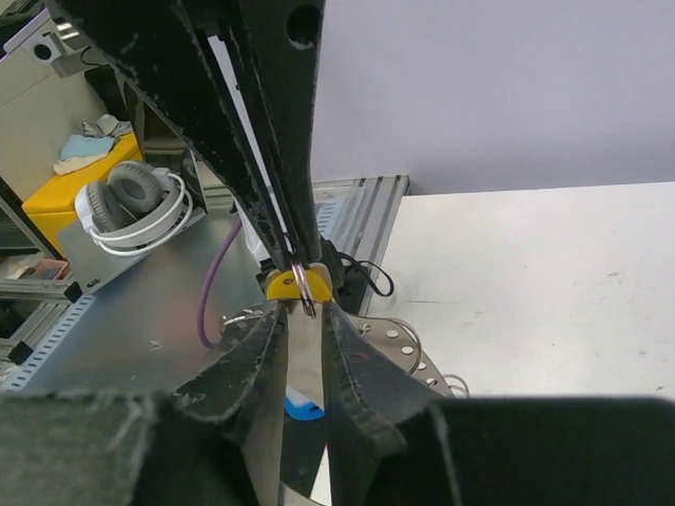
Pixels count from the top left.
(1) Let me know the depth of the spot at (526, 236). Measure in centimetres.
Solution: 56.5 centimetres from the camera.
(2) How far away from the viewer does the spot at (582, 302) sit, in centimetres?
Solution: That's 47.4 centimetres.
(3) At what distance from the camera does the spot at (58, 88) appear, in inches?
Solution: I'd estimate 95.5 inches.
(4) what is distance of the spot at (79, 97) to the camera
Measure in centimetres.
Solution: I'd estimate 254.0 centimetres.
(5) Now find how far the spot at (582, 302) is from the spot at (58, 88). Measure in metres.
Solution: My estimate is 2.826 metres.
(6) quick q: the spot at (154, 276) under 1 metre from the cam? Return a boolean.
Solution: true
